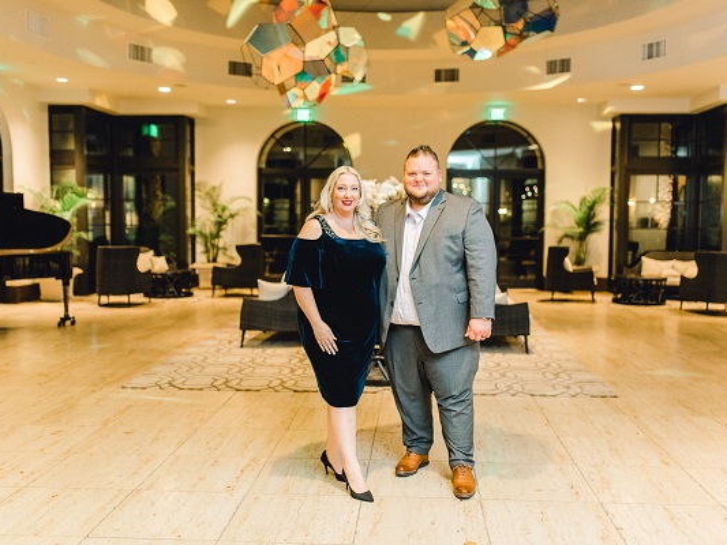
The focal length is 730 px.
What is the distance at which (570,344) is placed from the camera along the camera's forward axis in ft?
26.1

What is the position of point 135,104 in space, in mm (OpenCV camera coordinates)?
(-4294, -3176, 13716)

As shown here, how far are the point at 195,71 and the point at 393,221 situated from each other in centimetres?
965

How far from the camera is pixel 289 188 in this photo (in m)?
14.8

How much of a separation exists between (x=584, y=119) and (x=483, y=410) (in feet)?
34.6

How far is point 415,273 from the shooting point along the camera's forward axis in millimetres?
3448

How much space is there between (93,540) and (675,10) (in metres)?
9.92

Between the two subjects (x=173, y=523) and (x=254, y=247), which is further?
(x=254, y=247)

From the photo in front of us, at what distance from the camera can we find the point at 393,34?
12309mm

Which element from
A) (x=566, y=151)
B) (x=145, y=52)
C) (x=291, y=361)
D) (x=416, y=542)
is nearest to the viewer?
(x=416, y=542)

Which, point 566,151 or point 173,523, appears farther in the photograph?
point 566,151

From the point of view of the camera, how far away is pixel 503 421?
4.78 m

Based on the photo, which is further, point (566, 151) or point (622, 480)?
point (566, 151)

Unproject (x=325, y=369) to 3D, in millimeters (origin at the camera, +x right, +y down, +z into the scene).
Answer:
(-176, 451, 3355)

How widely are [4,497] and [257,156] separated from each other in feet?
38.7

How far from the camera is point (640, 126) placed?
13544 mm

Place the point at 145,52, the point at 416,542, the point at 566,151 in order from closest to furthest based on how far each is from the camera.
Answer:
the point at 416,542 → the point at 145,52 → the point at 566,151

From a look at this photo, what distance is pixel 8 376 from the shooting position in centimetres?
613

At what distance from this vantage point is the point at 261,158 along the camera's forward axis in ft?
48.6

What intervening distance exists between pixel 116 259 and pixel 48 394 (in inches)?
222

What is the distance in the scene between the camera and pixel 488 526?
3.08 meters

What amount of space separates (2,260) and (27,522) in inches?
229

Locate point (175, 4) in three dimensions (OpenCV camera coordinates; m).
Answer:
(-2.86, -4.08, 11.07)
